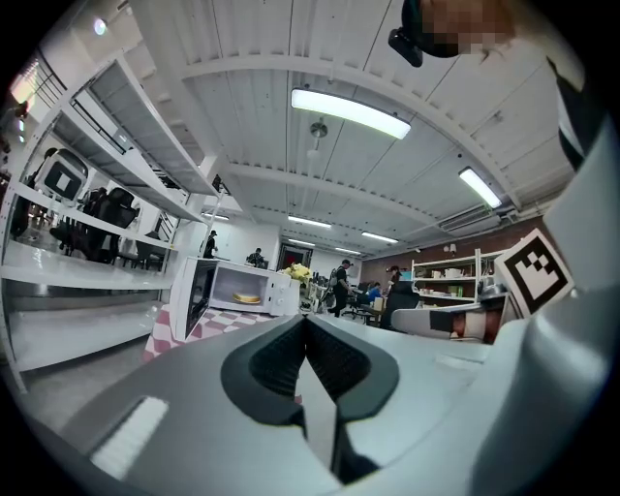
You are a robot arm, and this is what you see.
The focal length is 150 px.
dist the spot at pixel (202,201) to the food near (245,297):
2.1 metres
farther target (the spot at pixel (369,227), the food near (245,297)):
the spot at pixel (369,227)
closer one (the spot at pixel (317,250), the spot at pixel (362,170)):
the spot at pixel (362,170)
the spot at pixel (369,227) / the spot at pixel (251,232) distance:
3.9 metres
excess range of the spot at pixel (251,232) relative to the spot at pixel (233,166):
2.2 metres
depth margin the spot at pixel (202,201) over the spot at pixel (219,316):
1.4 metres
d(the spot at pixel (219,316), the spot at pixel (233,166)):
3.0 metres
